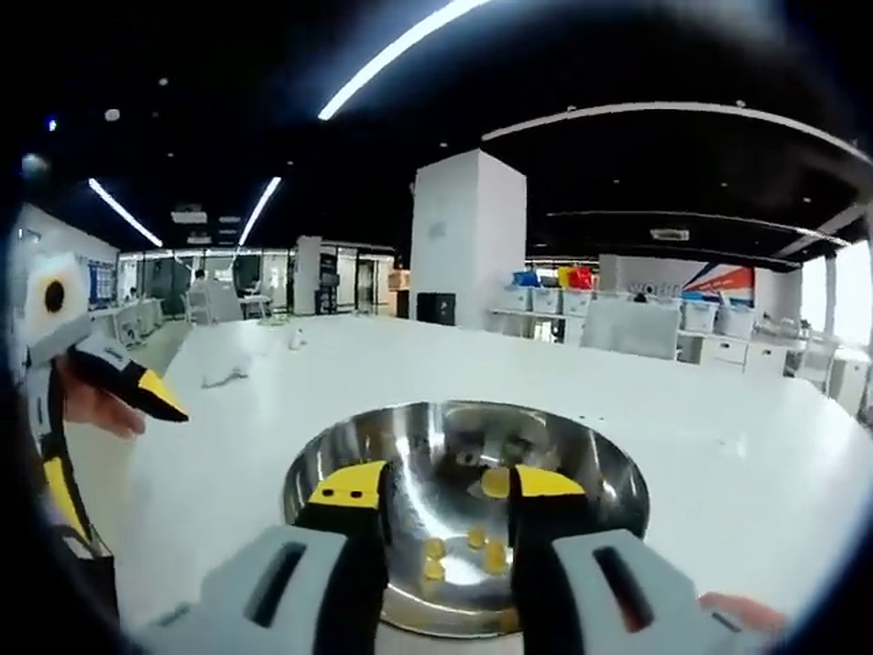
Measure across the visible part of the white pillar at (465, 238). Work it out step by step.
Physical size ≈ 141.6 cm
Endpoints: (412, 235), (525, 242)
Apparent size = √((525 - 412)² + (242 - 235)²) = 113 px
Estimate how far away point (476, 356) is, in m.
0.796
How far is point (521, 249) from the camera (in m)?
3.426
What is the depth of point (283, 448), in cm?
28.8
